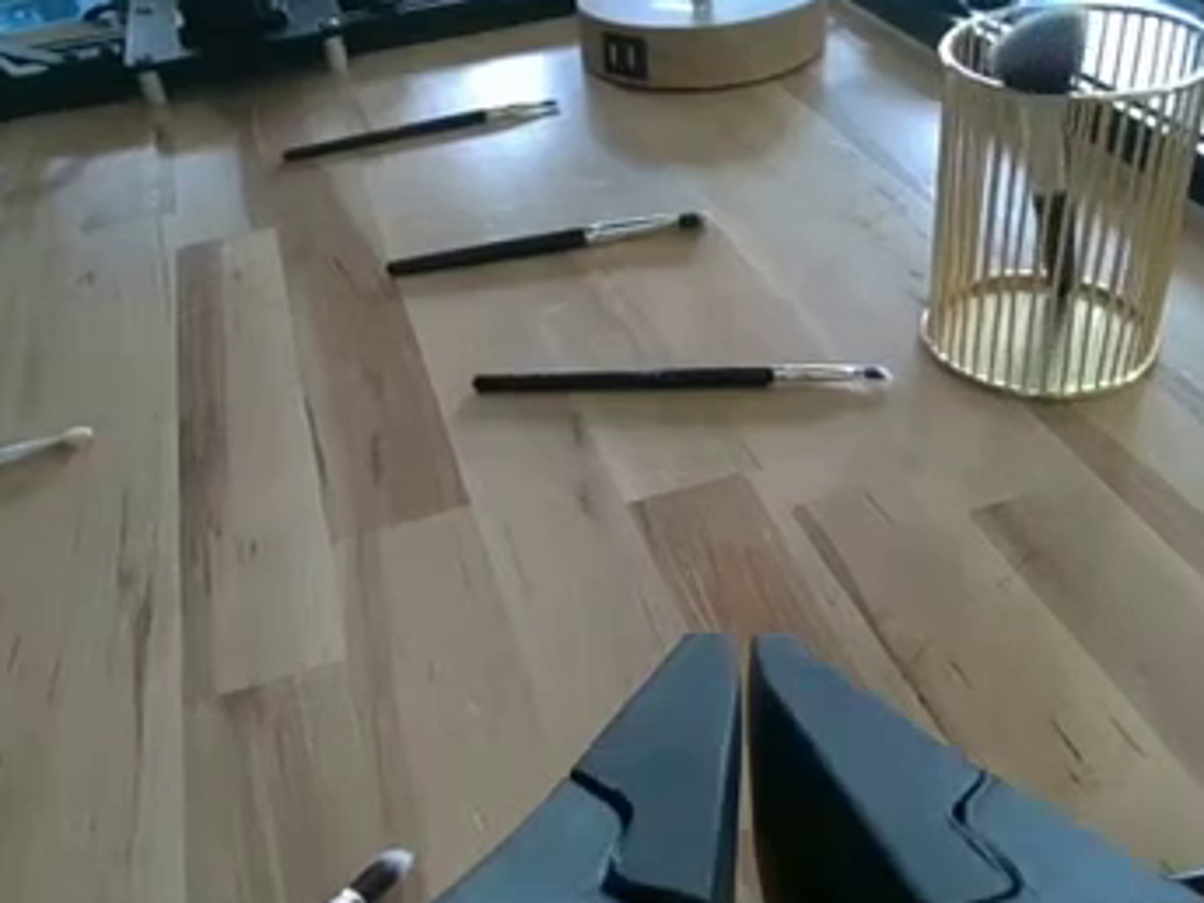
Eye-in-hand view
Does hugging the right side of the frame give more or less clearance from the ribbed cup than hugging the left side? Less
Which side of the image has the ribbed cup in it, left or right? Right
